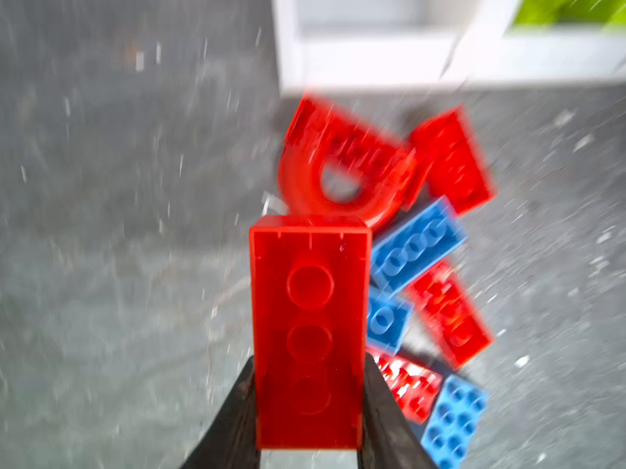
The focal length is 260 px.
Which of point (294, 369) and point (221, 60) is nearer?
point (294, 369)

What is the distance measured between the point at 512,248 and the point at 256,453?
0.22 meters

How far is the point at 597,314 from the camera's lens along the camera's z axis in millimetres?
214

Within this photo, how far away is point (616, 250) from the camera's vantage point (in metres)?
0.21

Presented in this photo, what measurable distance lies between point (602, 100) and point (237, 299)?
321 mm

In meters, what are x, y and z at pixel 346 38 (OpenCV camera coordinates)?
(0.020, -0.106, 0.148)

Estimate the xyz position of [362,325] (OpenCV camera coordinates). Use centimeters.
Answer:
(1.3, 2.3, 7.3)

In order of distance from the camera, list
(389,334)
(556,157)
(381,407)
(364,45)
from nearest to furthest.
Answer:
(381,407) < (364,45) < (389,334) < (556,157)

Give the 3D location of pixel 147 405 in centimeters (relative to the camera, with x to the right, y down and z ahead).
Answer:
(-11.9, 11.4, 19.4)

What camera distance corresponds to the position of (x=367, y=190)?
0.611 feet

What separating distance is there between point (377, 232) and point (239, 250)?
0.330ft

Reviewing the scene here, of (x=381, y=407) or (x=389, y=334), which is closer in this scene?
(x=381, y=407)

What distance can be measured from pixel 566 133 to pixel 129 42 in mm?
338

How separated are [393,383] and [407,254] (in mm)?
83

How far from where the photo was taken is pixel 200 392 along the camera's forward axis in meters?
0.20

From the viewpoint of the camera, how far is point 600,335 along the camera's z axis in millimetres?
214

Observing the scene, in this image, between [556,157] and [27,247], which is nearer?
[27,247]

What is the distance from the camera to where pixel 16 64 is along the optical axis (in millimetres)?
179

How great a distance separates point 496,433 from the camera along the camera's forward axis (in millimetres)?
212

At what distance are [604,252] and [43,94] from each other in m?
0.44

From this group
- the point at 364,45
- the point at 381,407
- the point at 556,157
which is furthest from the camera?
the point at 556,157

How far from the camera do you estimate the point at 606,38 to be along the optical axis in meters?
0.16

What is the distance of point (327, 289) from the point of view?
0.226 ft
